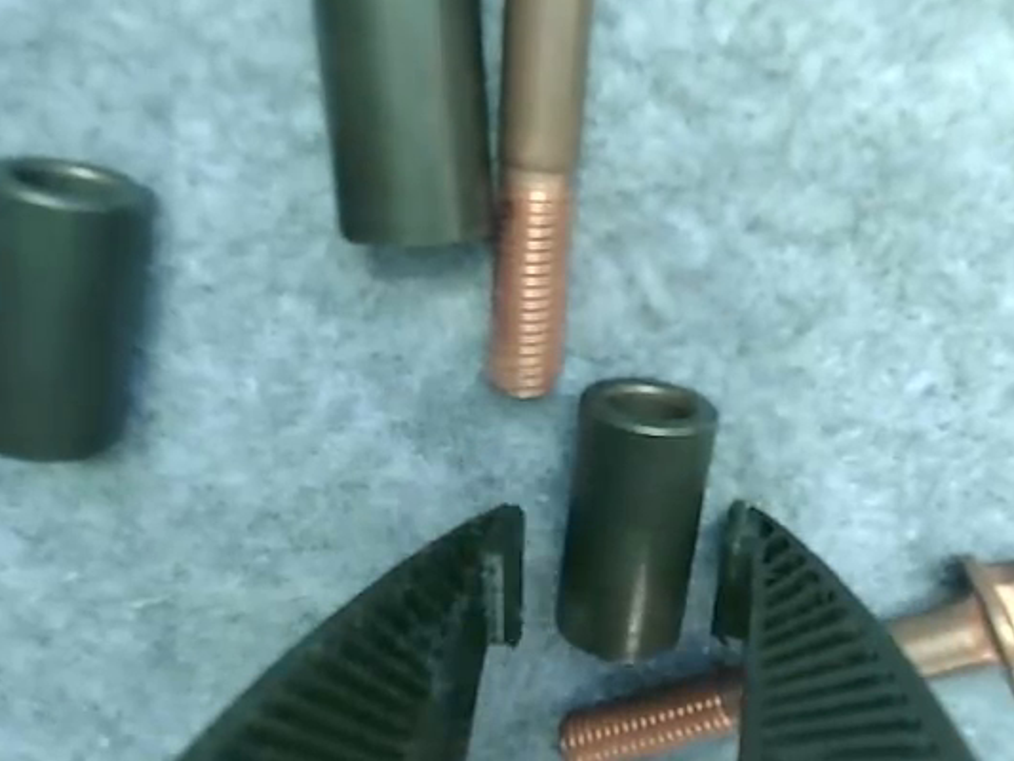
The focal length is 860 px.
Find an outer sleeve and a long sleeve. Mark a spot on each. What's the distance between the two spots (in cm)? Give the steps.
Outer sleeve: at (56, 309), depth: about 9.9 cm
Long sleeve: at (400, 69), depth: about 8.7 cm
Offset across the image: about 4.8 cm
Depth offset = 9.9 - 8.7 = 1.2 cm
Straight-line distance = sqrt(offset across the image^2 + depth offset^2) = sqrt(4.8^2 + 1.2^2) = 4.9 cm
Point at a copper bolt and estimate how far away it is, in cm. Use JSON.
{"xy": [944, 638], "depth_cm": 11.8}
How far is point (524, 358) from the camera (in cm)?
10.7
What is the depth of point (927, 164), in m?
0.103
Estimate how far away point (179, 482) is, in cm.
12.3
